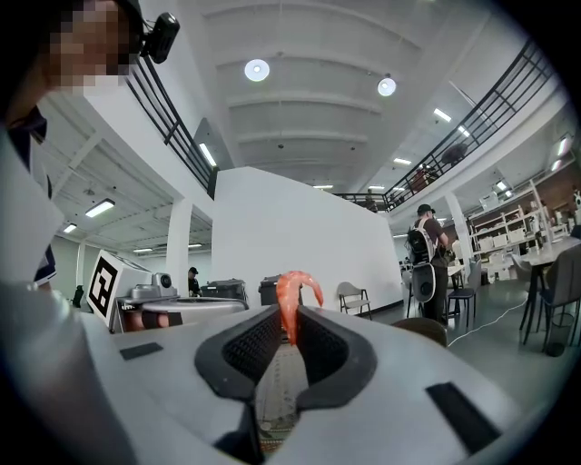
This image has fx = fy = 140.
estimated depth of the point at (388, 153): 404.6 cm.
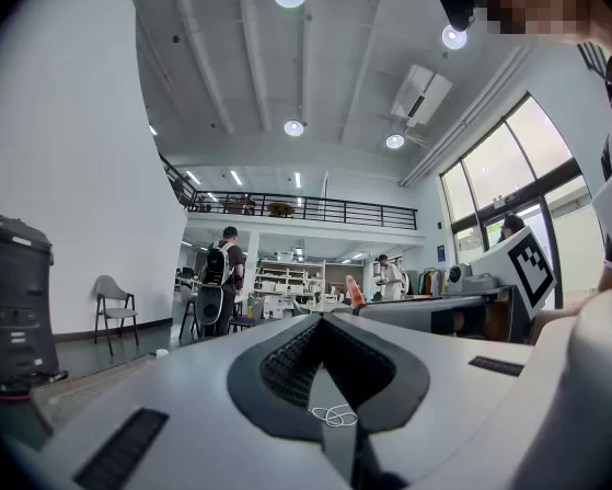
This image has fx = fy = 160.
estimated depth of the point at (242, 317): 254.9 cm.
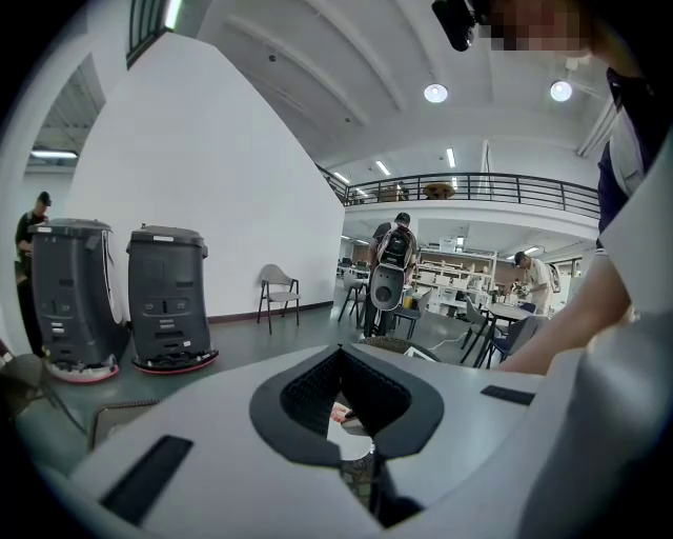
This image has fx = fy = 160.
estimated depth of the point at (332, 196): 272.6 cm.
